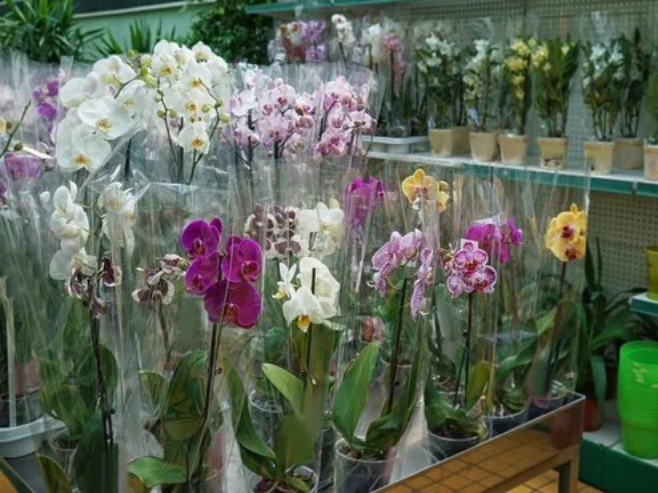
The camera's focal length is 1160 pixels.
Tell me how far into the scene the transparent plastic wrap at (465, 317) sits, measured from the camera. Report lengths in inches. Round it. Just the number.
81
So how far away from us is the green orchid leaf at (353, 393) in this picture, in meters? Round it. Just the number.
1.90
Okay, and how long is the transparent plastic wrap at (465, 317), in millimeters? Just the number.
487
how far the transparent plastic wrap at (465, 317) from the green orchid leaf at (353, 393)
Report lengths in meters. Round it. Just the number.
0.27
